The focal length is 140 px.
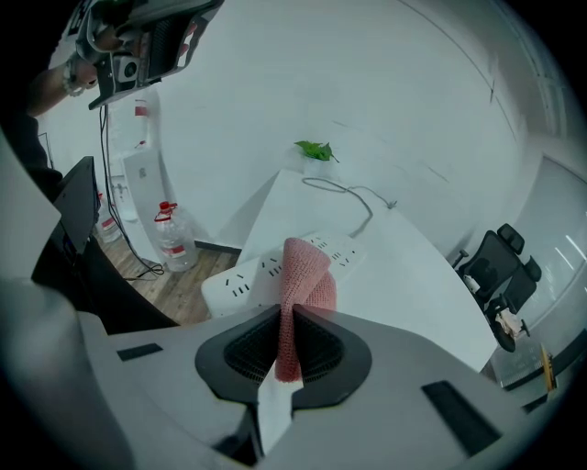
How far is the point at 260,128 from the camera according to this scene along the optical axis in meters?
0.605

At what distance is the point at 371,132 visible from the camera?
59.1cm

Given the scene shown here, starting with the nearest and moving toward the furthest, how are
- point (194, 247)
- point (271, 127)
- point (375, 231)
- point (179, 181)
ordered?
1. point (375, 231)
2. point (271, 127)
3. point (179, 181)
4. point (194, 247)

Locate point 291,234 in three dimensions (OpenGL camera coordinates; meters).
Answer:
(-0.003, 0.005, -0.255)

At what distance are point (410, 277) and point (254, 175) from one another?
2.747 ft

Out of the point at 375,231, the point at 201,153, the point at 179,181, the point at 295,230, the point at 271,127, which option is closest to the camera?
the point at 295,230

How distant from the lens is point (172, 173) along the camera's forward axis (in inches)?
28.40

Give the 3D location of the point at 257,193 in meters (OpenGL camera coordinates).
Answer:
(-0.222, 0.275, -0.829)

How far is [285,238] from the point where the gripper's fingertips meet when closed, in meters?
0.146

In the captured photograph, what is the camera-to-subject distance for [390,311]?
6.52 inches

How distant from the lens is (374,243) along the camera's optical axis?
0.298m

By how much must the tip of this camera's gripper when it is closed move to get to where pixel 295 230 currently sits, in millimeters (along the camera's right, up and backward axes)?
(13, 65, -162)

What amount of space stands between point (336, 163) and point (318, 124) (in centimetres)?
23.3

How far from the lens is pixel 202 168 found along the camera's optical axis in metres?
0.722

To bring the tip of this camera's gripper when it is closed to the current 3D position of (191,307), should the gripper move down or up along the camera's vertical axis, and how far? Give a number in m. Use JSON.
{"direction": "down", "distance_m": 0.407}

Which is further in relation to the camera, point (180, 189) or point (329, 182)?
point (180, 189)

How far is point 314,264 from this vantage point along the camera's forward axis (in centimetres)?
12.8

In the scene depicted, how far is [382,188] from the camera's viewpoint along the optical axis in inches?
30.72

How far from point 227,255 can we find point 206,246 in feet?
0.662

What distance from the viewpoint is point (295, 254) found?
12.9 centimetres

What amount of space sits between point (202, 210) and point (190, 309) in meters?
0.691

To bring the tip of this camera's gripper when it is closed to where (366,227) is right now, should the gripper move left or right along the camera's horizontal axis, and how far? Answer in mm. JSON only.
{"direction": "right", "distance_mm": 209}

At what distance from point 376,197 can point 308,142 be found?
461 mm

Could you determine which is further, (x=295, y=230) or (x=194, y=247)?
(x=194, y=247)

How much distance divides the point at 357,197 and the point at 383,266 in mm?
420

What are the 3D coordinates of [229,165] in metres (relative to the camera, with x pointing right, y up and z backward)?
(-0.371, 0.421, -0.723)

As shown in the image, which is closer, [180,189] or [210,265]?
[180,189]
